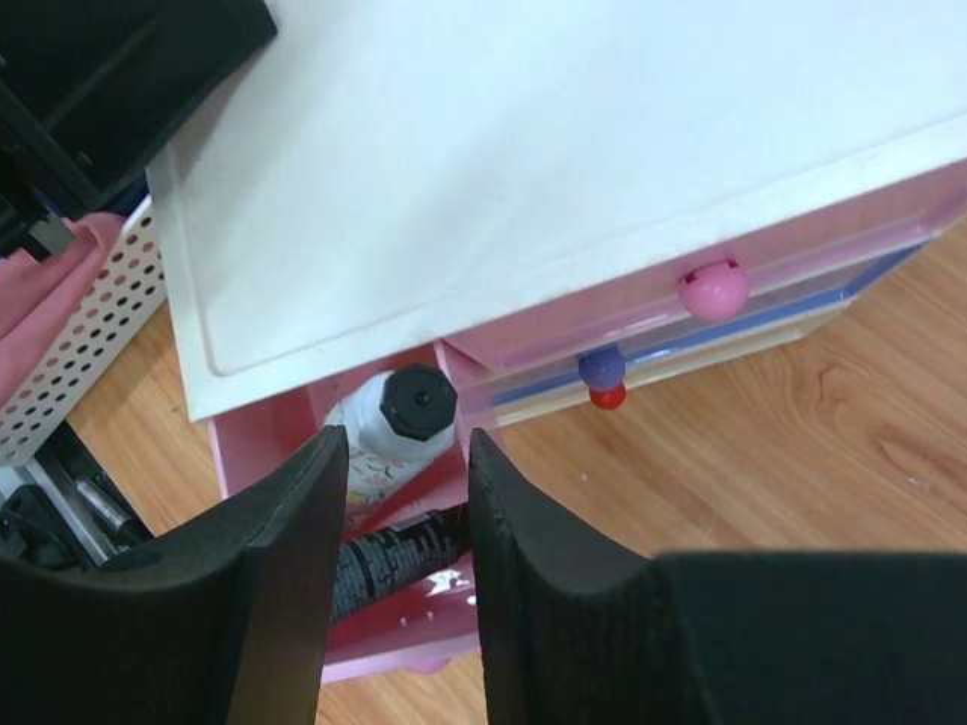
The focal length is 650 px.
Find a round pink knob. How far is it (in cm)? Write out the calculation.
Position in the image: (712, 286)
Opposite edges: (683, 305), (747, 279)
Apparent size = √((747 - 683)² + (305 - 279)²) = 69 px
Real size ≈ 1.9 cm
Distance from the camera = focal length × real size / apparent size = 650 × 1.9 / 69 = 17.9 cm
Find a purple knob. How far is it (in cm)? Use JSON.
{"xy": [600, 369], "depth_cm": 27.0}
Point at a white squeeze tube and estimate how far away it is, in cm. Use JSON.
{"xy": [395, 414], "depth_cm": 13.8}
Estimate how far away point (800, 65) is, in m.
0.153
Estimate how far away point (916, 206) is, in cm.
17.1
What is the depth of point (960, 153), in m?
0.140
